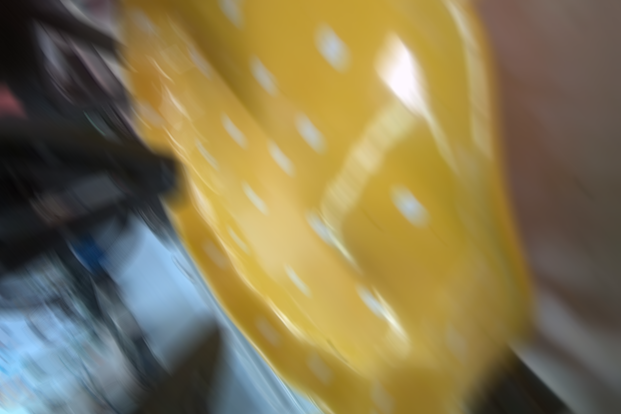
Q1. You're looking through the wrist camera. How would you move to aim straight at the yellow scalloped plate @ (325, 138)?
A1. Left by 0.4 centimeters, then up by 4.8 centimeters.

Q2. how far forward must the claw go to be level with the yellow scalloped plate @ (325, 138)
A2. 3.3 centimeters.

